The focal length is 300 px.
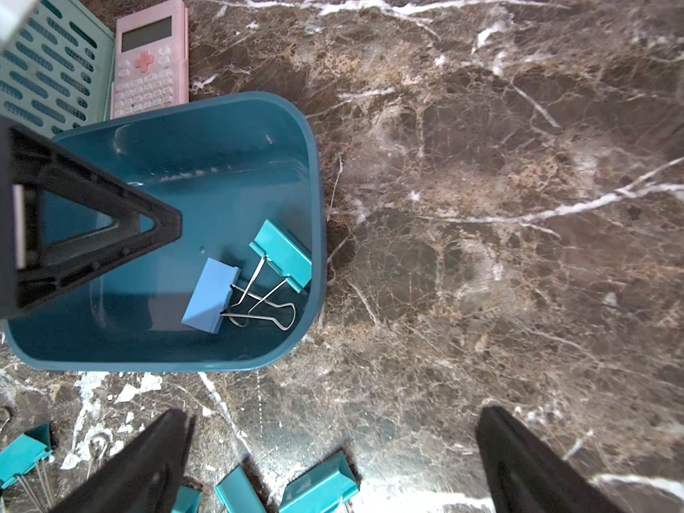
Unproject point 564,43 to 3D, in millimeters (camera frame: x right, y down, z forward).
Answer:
(164, -147, 230)

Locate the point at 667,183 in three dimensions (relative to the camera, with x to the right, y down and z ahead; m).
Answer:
(0.212, -0.044, 0.206)

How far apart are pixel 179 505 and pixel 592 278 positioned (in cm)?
32.7

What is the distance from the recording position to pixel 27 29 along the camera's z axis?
23.2 cm

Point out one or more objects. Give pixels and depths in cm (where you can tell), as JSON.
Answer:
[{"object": "dark blue storage box", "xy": [228, 101]}, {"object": "pink calculator", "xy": [148, 59], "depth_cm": 28.7}]

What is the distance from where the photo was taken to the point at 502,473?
3.38 inches

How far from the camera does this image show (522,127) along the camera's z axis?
0.743ft

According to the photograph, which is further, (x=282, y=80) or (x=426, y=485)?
(x=282, y=80)

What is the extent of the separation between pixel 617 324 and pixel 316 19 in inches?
12.62

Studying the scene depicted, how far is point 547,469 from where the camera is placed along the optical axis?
0.071m

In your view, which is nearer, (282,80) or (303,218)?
(303,218)

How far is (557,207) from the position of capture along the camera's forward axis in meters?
0.215

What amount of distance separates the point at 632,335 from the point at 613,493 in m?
0.089

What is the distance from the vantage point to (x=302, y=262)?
0.218 meters

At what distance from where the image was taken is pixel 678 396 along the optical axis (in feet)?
0.622

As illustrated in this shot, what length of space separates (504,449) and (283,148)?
228mm

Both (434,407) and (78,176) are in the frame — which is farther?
(434,407)

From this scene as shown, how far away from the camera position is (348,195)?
24.3 cm
